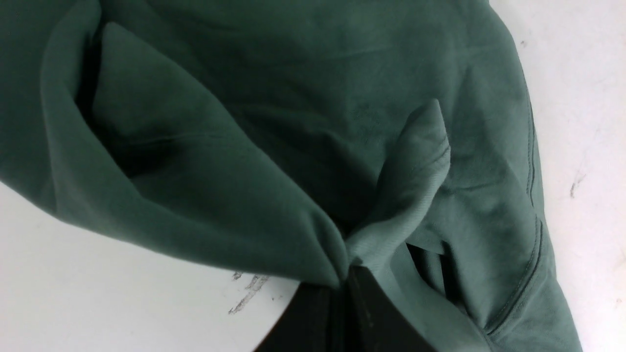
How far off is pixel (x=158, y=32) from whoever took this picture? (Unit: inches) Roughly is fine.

10 inches

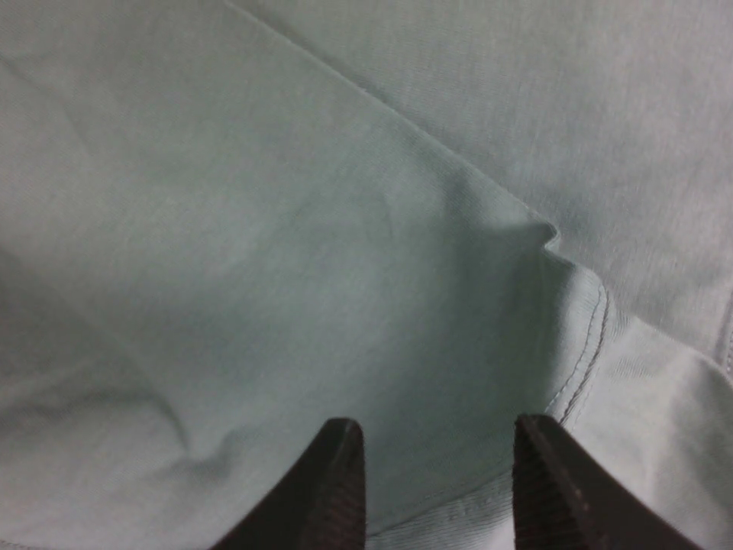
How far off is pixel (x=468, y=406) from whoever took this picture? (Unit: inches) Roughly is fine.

7 inches

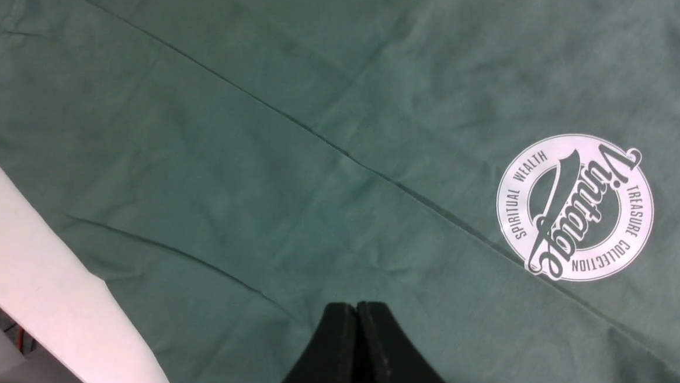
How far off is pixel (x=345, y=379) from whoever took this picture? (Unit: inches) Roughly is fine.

3 inches

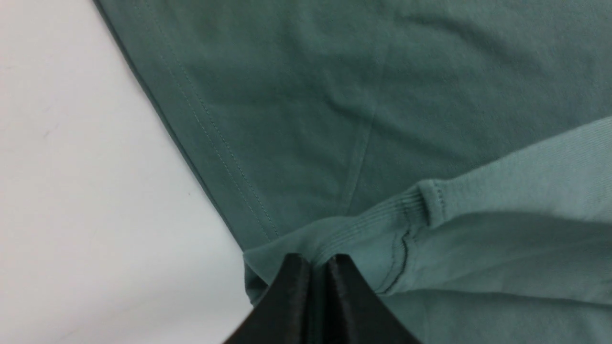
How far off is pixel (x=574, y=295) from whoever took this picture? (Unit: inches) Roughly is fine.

9 inches

